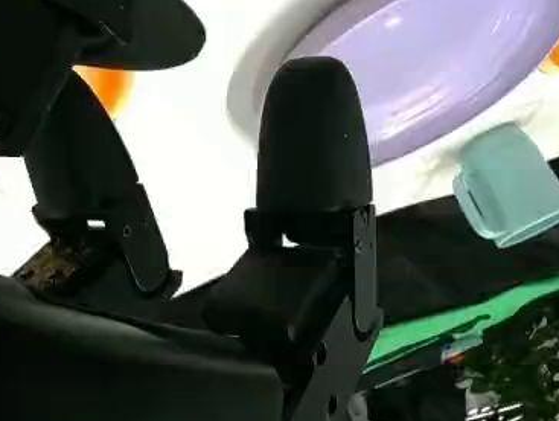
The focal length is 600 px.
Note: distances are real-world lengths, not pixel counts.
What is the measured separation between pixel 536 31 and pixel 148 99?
0.228 m

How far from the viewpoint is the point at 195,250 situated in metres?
0.519

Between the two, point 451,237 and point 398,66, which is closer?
point 398,66

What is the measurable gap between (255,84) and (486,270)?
2.771 ft

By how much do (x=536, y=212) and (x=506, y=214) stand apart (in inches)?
0.99

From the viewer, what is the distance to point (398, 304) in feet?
3.249

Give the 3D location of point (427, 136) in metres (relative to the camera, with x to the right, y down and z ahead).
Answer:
(0.104, -0.052, 0.421)

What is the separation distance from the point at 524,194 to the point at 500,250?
0.589 m

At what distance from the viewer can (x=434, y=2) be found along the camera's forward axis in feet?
0.999

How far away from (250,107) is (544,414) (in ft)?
15.006

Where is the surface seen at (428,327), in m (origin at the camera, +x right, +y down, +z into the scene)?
(0.269, 0.210, 1.063)

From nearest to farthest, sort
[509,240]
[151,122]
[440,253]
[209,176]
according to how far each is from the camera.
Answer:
[151,122] → [209,176] → [509,240] → [440,253]

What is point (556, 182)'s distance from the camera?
52.7 cm

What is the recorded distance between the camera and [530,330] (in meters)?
4.284

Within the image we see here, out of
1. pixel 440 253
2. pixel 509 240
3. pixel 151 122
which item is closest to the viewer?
pixel 151 122

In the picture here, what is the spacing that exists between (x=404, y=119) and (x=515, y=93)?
13.3cm

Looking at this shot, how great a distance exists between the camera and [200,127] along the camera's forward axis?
33.7 centimetres

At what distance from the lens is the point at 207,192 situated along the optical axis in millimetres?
419

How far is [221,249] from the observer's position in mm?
540

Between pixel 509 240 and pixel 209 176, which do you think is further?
pixel 509 240

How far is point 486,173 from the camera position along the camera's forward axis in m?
0.533

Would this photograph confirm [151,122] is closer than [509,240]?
Yes

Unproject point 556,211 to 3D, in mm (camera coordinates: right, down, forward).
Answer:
(241, 1, 511)
